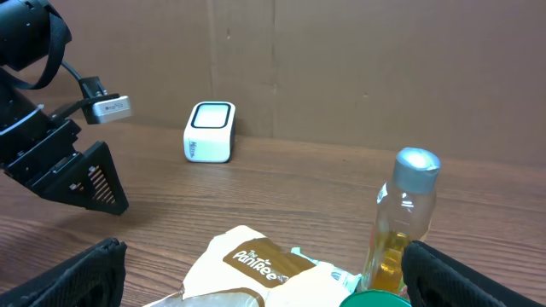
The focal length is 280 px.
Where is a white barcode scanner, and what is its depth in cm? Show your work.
Pixel: (210, 132)
Edge pixels: (184, 132), (233, 132)
Apparent size = 233 - 184 = 49 px
Physical size ≈ 9.3 cm
Depth = focal length * physical size / apparent size = 280 * 9.3 / 49 = 53.1 cm
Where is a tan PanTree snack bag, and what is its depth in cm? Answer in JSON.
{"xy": [265, 264], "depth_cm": 24.9}
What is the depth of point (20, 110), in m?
0.245
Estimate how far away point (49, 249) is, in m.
0.338
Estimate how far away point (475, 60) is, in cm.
49.0
